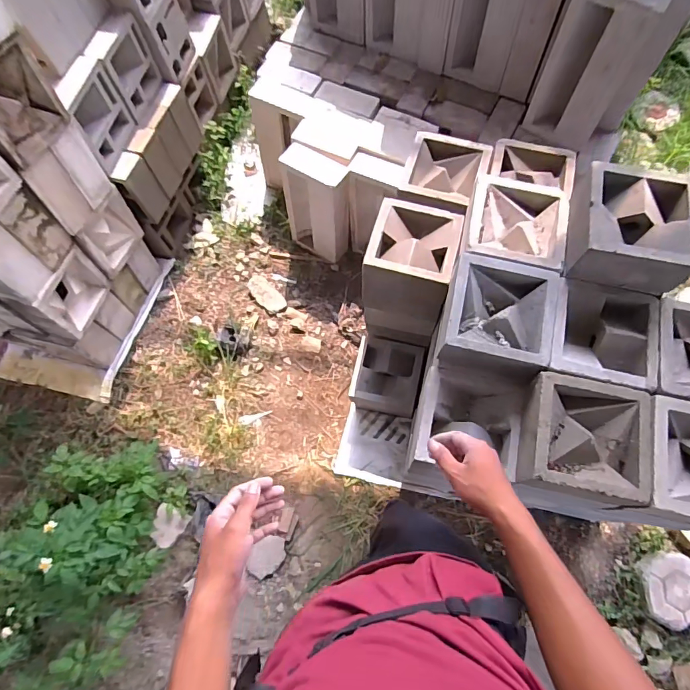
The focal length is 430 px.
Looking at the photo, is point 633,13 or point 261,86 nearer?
point 633,13

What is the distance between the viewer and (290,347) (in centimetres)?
157.0

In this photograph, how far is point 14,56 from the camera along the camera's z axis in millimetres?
1001

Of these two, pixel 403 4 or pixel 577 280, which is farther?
pixel 403 4

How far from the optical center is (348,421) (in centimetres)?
146.0

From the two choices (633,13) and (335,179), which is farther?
(335,179)

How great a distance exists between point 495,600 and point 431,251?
0.767m

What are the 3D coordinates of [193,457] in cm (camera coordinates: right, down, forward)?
(-48.6, 36.7, 142.4)

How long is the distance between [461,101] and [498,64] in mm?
161

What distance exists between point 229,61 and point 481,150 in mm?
1212

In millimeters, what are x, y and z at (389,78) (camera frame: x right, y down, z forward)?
(151, -878, 1449)

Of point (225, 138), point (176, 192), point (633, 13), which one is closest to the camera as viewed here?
point (633, 13)

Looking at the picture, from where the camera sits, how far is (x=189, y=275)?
5.387 ft

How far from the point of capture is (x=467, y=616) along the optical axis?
390 millimetres

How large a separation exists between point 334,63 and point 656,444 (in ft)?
4.942

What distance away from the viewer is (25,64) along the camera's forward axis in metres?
1.023

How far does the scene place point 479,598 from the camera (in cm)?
42.2

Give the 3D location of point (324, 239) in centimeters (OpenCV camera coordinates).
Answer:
(-7.1, -38.0, 159.6)

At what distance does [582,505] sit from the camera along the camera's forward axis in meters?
1.195

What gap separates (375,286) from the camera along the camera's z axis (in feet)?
3.493

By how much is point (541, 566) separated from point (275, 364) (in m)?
1.225

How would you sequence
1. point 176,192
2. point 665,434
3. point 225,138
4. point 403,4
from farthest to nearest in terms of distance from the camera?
point 225,138 > point 176,192 > point 403,4 > point 665,434

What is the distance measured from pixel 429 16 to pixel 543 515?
5.118 ft
